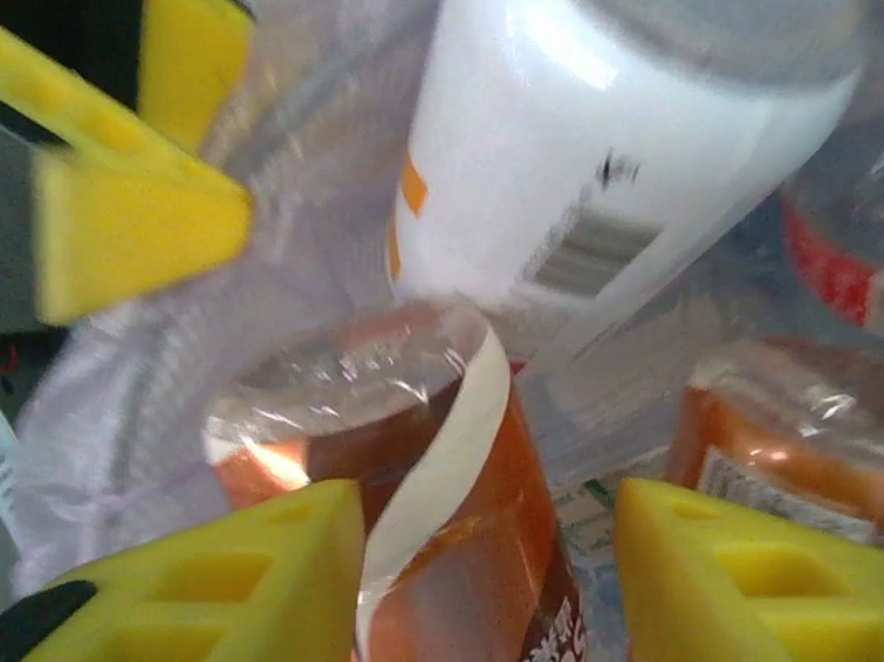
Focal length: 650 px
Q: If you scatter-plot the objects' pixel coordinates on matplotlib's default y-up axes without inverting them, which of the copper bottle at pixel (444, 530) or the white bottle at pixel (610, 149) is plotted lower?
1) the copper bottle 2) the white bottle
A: 2
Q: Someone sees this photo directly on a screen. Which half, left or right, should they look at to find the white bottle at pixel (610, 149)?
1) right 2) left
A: 1
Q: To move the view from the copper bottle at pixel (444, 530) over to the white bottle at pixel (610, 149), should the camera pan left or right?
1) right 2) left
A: 1
